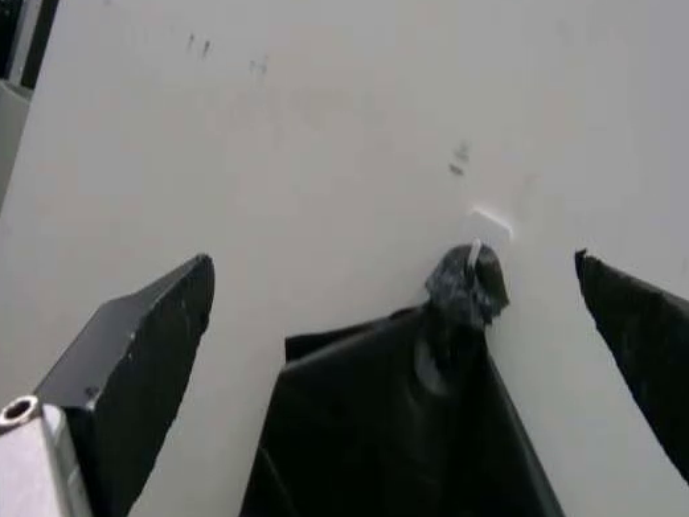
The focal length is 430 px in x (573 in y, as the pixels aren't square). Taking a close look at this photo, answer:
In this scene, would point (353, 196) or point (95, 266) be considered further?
point (95, 266)

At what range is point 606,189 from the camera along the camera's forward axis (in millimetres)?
403

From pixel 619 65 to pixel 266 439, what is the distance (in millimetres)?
459

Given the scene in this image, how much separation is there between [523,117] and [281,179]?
284mm

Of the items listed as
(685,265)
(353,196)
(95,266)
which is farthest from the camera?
(95,266)

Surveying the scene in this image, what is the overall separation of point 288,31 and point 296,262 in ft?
0.744

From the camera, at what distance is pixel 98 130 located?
26.19 inches

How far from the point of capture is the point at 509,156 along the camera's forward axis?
44.0cm

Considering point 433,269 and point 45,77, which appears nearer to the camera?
point 433,269

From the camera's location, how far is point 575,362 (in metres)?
0.398

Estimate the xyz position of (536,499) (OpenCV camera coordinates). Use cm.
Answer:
(16.8, 15.8, 37.1)

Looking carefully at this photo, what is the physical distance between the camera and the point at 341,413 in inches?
17.62

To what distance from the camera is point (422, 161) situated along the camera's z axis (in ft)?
1.555

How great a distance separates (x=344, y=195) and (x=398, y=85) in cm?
11.3

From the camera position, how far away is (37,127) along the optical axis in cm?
71.9

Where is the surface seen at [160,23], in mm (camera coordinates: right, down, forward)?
(-273, -261, 636)

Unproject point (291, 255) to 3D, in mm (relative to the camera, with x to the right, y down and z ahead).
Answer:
(-65, -2, 524)

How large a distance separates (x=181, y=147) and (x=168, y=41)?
12.7 cm

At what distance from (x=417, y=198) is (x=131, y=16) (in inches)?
19.81

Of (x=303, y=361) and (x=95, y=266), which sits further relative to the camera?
(x=95, y=266)

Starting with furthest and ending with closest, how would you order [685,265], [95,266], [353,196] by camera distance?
[95,266] → [353,196] → [685,265]

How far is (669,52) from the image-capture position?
1.291 feet

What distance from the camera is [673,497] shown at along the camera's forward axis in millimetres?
360
